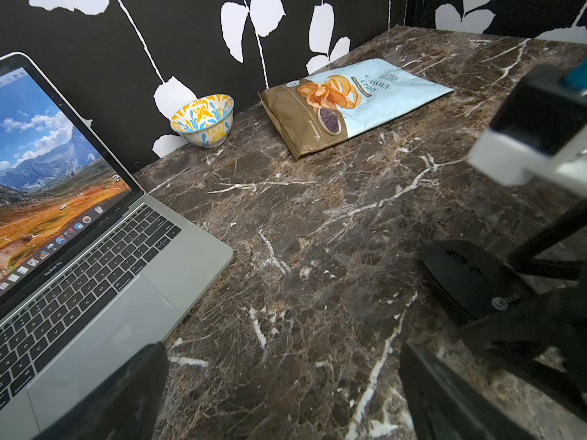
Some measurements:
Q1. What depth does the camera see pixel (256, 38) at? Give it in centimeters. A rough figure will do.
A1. 48 centimeters.

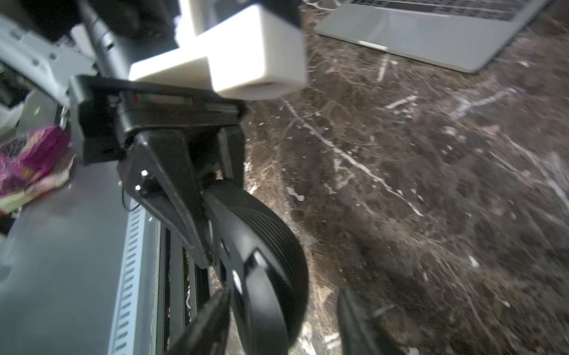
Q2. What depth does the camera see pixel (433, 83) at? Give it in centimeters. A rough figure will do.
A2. 27 centimeters.

